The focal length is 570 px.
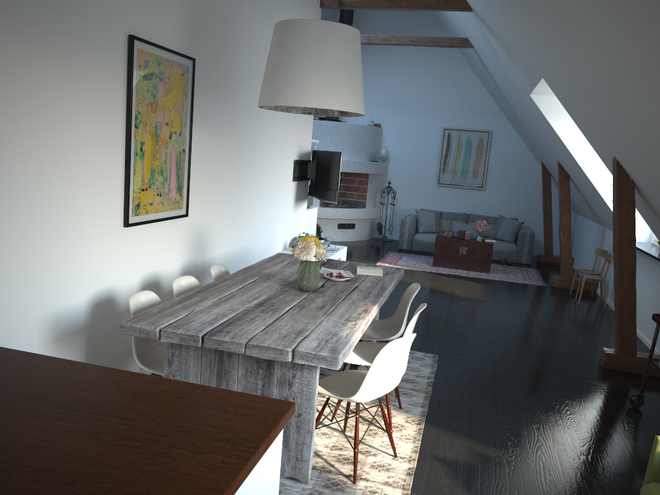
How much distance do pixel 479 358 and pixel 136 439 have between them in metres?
4.09

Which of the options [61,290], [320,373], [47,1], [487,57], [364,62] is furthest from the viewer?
[364,62]

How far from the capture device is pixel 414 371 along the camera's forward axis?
15.2ft

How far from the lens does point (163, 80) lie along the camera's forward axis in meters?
3.86

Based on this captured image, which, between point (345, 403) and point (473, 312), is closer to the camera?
point (345, 403)

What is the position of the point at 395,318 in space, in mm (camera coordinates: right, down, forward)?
(504, 544, 4407)

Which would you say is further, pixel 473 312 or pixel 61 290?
pixel 473 312

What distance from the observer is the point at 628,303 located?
197 inches

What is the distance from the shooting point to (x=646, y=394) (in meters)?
4.58

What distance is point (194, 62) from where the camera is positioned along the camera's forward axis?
4.22 meters

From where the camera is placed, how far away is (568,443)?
11.9 feet

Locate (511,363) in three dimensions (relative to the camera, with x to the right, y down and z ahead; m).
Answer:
(1.60, 1.02, 5.05)

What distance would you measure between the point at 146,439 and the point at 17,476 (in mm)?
306

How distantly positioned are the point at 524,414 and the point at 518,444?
19.0 inches

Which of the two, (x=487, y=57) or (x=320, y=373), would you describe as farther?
(x=487, y=57)

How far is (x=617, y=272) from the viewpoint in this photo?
196 inches

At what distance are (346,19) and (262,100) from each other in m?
8.42

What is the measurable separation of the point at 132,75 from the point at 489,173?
919cm

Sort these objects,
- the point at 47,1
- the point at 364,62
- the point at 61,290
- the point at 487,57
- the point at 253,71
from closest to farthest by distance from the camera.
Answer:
1. the point at 47,1
2. the point at 61,290
3. the point at 253,71
4. the point at 487,57
5. the point at 364,62

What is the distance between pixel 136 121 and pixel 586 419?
12.0 ft

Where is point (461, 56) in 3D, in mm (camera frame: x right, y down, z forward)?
(2622, -3802, 11371)

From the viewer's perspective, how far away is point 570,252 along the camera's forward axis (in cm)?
842

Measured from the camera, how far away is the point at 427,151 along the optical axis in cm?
1179
